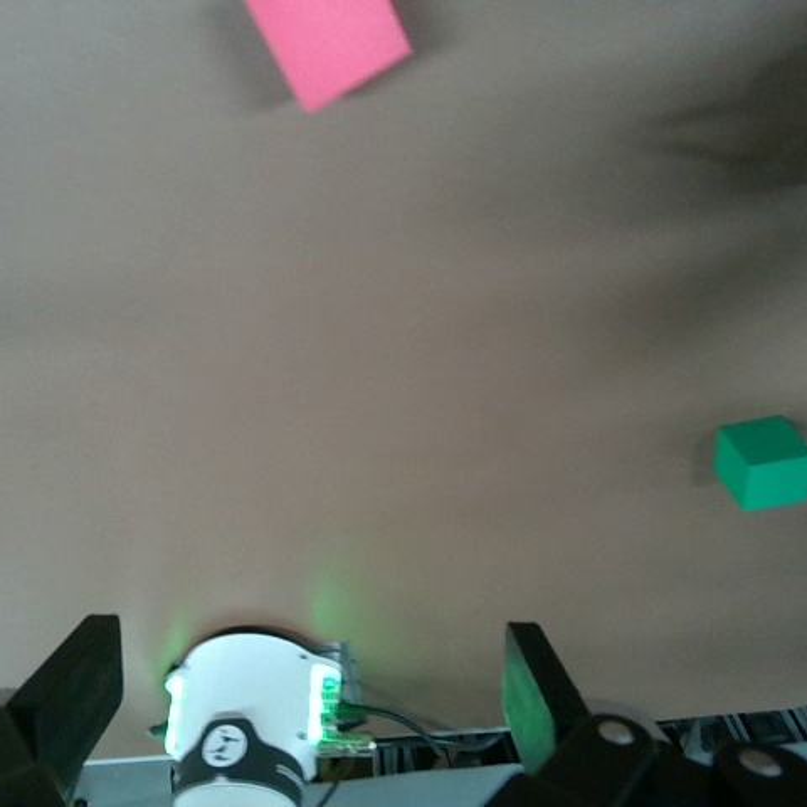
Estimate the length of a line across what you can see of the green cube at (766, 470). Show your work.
Actual size: about 6.9 cm
Opposite edges: (757, 421), (773, 507)
Size in pixels = sqrt((773 - 757)^2 + (507 - 421)^2) = 87 px
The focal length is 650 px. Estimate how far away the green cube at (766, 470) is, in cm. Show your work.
Distance from the camera = focal length * actual size / size in pixels = 650 * 6.9 / 87 = 51.6 cm
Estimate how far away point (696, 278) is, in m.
0.452
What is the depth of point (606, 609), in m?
0.665
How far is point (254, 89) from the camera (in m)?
0.376
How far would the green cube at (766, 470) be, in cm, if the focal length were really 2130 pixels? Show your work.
Distance from the camera = focal length * actual size / size in pixels = 2130 * 6.9 / 87 = 168.9 cm
